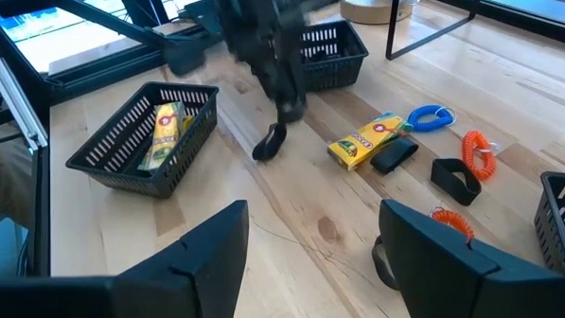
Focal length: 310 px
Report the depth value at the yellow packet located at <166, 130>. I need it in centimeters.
36.5 cm

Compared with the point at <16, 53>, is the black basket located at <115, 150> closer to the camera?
yep

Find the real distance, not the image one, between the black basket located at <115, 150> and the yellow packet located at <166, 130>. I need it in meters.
0.069 m

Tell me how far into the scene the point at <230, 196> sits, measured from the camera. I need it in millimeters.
338 mm

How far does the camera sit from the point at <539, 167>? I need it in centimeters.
30.7 cm

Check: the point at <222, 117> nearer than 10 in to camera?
nope

